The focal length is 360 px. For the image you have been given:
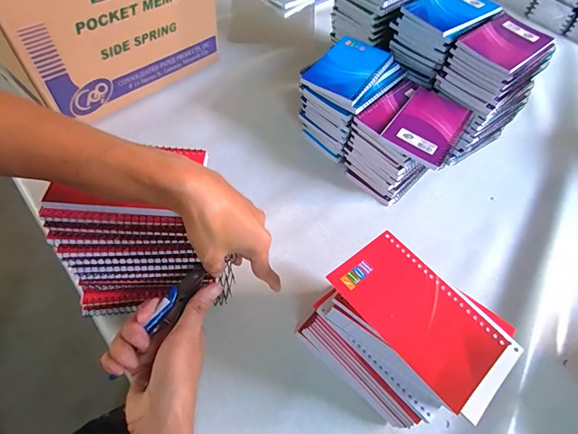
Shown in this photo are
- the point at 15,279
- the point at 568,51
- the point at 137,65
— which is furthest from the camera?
the point at 15,279

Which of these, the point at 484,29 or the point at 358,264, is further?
the point at 484,29

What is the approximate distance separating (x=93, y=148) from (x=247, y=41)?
1.956 ft

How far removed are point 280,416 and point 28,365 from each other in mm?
1182

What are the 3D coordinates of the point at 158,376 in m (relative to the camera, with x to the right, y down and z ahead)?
(-0.106, 0.130, 0.291)

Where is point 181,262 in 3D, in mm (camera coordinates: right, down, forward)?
(-106, 45, 352)

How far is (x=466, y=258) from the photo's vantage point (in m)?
0.482

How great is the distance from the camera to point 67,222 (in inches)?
12.41

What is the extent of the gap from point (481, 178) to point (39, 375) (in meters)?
1.376

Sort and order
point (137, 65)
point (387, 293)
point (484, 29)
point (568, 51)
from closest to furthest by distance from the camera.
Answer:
point (387, 293) → point (484, 29) → point (137, 65) → point (568, 51)

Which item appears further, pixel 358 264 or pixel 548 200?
pixel 548 200

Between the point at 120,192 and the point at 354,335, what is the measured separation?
0.229 metres

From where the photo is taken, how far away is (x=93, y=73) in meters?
0.506

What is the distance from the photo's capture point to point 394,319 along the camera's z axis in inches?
10.80

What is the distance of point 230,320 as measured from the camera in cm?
40.9

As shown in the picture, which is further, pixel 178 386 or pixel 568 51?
pixel 568 51

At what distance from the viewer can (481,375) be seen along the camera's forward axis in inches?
10.13

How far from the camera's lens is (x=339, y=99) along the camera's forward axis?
0.469 meters

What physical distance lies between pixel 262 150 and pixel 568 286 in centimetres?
47.0

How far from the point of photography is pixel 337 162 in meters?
0.560

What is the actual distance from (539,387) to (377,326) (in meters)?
0.269

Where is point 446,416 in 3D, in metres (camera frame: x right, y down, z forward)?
(0.166, 0.211, 0.373)

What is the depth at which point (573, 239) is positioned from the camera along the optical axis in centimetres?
51.5
